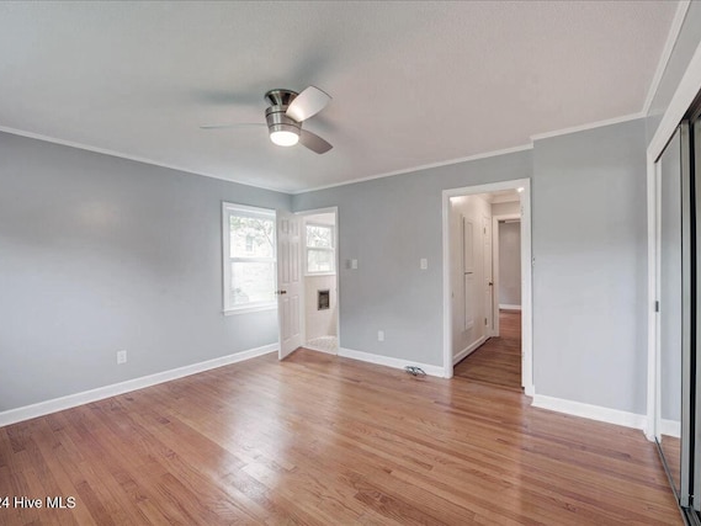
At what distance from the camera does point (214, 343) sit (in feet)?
13.4

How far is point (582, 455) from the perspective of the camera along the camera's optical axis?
208 cm

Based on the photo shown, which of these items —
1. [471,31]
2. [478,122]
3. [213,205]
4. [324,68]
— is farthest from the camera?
[213,205]

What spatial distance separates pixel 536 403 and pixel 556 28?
2779mm

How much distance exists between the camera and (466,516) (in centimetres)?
160

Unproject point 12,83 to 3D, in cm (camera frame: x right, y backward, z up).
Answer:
(-206, -198, 109)

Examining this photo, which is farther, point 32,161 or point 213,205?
point 213,205

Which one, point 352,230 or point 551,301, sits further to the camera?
point 352,230

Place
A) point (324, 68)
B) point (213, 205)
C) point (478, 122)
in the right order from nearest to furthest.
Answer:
point (324, 68)
point (478, 122)
point (213, 205)

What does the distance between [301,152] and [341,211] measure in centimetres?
137

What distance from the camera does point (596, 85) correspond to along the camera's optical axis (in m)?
1.98

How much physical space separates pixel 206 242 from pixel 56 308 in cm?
154

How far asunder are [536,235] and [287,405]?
2.73 metres

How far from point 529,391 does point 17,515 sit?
369cm

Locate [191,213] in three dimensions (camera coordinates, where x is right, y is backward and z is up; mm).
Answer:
(-1918, -3869, 593)

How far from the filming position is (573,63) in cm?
175

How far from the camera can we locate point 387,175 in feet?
13.1

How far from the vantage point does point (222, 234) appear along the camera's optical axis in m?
4.16

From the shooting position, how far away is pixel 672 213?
6.31ft

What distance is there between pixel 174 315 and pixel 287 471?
246 centimetres

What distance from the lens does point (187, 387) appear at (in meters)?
3.43

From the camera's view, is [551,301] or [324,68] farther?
[551,301]

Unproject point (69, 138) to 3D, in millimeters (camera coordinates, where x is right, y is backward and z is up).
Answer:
(-2494, -2869, 1104)
